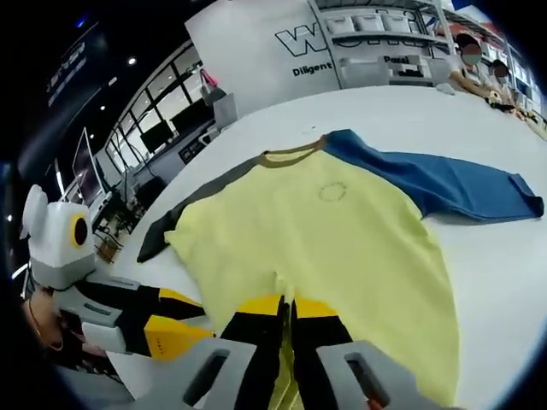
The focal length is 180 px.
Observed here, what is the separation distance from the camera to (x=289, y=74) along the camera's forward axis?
192.3 centimetres

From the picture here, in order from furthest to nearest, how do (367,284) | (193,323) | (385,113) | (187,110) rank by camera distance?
1. (187,110)
2. (385,113)
3. (193,323)
4. (367,284)

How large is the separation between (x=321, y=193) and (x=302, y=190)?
0.028 meters

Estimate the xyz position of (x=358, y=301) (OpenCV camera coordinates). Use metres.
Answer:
(0.054, 0.063, 0.112)

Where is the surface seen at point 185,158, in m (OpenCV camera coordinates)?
(-1.135, -0.641, 1.782)

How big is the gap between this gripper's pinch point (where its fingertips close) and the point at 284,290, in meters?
0.013

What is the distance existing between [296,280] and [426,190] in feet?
0.510

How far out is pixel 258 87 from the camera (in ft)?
6.887

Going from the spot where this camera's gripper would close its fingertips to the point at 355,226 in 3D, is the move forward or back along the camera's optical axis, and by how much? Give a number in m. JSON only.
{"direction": "forward", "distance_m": 0.031}

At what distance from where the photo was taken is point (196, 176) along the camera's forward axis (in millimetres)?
440

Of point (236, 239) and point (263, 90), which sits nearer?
point (236, 239)

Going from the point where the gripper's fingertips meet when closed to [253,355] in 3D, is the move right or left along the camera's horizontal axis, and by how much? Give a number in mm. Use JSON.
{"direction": "left", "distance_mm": 23}

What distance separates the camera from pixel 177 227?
238mm

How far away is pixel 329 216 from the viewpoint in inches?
7.04

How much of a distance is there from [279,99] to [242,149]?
2290 mm

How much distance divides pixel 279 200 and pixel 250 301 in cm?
14.5

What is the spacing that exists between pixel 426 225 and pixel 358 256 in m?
0.075

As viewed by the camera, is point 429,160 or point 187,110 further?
point 187,110

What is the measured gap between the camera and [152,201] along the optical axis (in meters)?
2.010

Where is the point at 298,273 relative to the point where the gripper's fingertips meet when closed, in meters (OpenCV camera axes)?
(0.001, -0.005, 0.018)

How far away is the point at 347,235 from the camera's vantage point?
0.156 meters

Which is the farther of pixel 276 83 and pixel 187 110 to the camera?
pixel 187 110

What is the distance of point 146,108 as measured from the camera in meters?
2.778

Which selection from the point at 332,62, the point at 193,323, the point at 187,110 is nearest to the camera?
the point at 193,323

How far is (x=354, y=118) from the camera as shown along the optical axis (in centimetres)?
36.7

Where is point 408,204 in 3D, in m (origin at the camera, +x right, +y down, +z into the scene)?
(0.118, -0.009, 0.142)

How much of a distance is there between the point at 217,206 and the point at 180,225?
0.066 m
